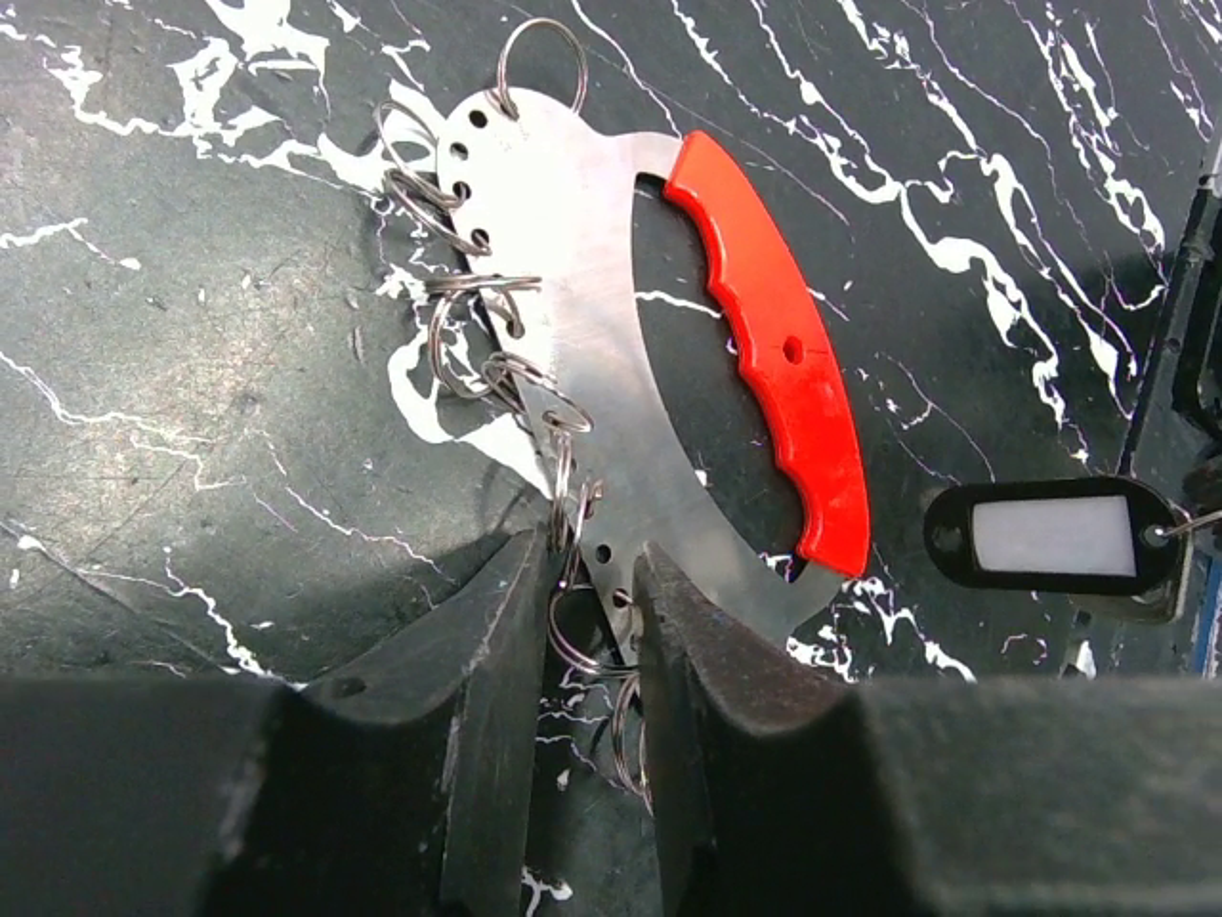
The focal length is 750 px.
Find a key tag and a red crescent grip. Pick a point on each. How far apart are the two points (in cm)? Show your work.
Key tag: at (1083, 535), depth ≈ 13.6 cm
Red crescent grip: at (787, 362), depth ≈ 18.8 cm
Offset across the image ≈ 5.7 cm
Depth offset = 18.8 - 13.6 = 5.2 cm
Total distance = sqrt(offset across the image^2 + depth offset^2) = sqrt(5.7^2 + 5.2^2) = 7.7 cm
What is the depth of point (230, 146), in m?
0.134
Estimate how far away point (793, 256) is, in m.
0.201
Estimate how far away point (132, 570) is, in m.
0.118
